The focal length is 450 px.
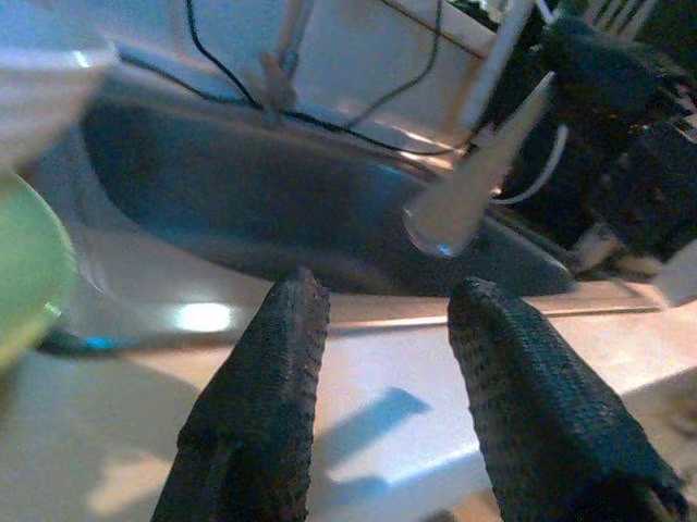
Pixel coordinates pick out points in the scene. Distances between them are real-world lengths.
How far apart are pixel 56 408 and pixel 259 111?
20.10 inches

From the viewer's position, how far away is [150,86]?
1.571 ft

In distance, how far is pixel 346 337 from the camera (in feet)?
0.66

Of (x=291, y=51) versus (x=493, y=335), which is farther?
(x=291, y=51)

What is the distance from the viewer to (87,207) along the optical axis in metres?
0.21

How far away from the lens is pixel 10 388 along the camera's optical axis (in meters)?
0.12

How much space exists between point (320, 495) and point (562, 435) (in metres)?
0.09

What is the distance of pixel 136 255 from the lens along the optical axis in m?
0.19

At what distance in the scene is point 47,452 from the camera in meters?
0.11

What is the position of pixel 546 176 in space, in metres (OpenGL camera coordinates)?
(0.241, 0.106, -0.548)

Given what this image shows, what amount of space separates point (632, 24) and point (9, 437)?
67.2 centimetres

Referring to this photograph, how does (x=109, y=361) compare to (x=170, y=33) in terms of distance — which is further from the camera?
(x=170, y=33)

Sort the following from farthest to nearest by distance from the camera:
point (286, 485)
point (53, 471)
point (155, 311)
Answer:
point (155, 311) → point (53, 471) → point (286, 485)

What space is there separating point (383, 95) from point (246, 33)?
9.44 inches

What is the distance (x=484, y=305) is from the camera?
0.280 feet

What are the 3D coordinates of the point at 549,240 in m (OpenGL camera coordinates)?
(0.258, 0.027, -0.577)

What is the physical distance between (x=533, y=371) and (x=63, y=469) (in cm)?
11.2

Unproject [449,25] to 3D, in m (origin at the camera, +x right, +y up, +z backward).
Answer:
(0.143, 0.353, -0.652)

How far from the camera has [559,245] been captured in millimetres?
576

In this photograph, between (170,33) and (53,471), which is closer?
(53,471)

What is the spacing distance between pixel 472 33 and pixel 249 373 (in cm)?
74.3

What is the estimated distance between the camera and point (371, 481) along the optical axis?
0.464 feet

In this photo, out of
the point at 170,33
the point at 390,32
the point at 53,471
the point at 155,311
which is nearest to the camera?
the point at 53,471
